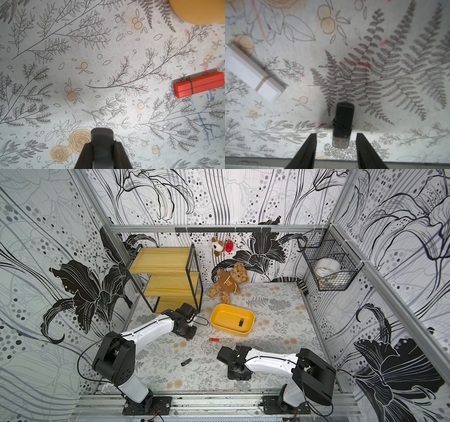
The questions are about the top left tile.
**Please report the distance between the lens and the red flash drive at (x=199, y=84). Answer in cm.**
about 13.1 centimeters

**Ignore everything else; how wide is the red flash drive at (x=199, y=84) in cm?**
about 1.7 centimeters

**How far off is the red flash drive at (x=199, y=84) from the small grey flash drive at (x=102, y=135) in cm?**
about 13.0 centimeters

